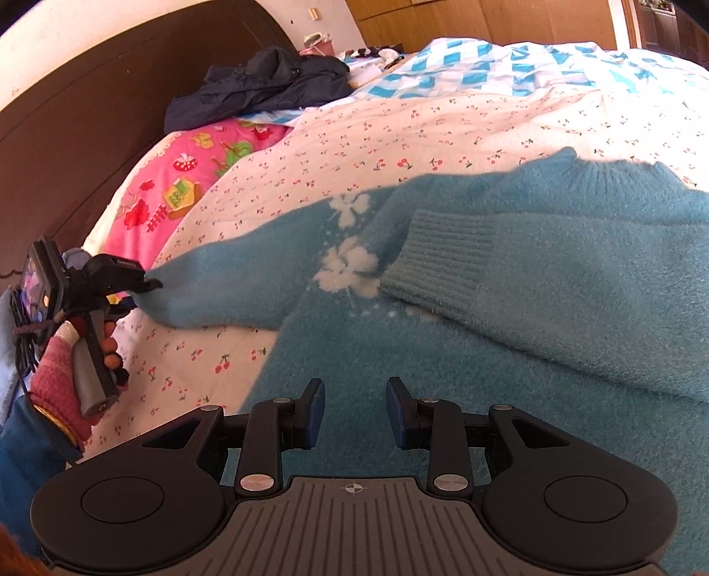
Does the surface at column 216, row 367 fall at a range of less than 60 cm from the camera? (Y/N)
Y
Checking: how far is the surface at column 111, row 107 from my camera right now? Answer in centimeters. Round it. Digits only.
59
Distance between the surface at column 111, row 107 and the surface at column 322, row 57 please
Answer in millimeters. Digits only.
616
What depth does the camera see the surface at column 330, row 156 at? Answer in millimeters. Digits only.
440
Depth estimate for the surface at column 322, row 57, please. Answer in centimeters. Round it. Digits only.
74
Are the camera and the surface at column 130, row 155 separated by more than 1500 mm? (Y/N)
N
